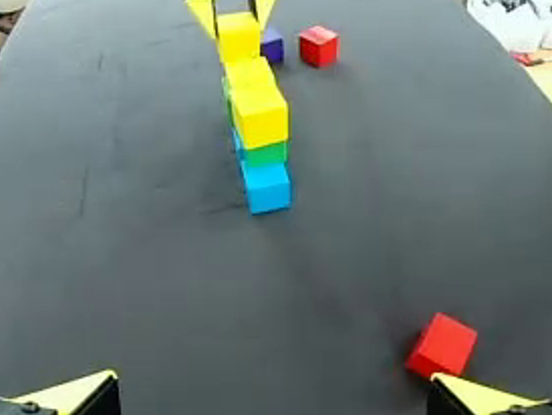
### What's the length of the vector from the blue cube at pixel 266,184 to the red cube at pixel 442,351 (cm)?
approximately 16.3cm

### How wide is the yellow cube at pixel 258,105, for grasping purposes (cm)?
approximately 3.3cm

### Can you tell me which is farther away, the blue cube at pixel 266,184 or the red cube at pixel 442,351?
the blue cube

